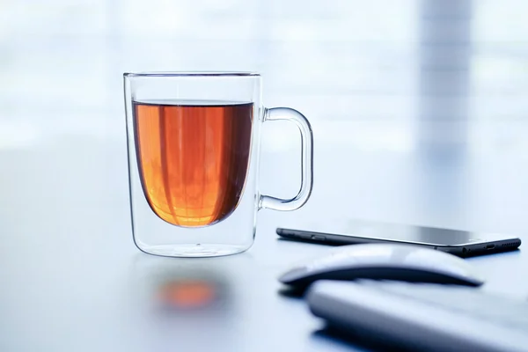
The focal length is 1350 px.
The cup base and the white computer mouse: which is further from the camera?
The cup base is more distant.
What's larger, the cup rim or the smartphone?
my pick is the smartphone
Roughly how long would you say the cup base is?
Probably 6.1 cm.
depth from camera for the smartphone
78.4 cm or so.
